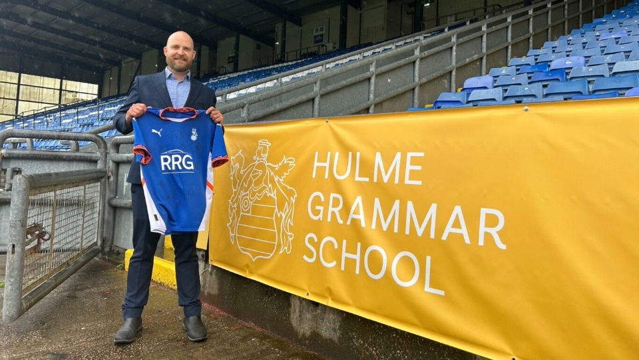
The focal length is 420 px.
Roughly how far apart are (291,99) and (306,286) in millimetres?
3151

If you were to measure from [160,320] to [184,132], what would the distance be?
1.26 meters

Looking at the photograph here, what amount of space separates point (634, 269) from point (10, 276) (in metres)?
3.04

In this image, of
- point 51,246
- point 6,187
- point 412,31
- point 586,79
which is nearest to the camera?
point 51,246

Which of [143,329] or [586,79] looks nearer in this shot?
[143,329]

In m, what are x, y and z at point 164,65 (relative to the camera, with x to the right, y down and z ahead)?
(-10.17, -7.50, 27.56)

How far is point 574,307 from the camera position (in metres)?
1.44

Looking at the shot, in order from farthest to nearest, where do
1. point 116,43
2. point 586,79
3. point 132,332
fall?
point 116,43
point 586,79
point 132,332

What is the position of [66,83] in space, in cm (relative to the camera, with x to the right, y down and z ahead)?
(-1905, -725, 3164)

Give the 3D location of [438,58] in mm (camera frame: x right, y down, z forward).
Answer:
(2078, -2113, 7297)

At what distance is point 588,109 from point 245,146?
202 cm

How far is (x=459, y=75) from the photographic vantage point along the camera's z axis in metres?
7.76

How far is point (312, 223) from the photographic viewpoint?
231cm

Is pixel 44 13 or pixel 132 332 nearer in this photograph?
pixel 132 332

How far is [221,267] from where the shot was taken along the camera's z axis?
9.69 ft

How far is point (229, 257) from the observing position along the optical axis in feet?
9.37

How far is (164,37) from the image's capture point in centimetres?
2609

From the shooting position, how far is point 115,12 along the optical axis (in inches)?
851

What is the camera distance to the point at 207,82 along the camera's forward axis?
2194 centimetres

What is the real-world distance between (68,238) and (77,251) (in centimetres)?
17

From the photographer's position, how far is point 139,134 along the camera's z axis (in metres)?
2.48

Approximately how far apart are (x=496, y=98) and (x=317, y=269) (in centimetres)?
484
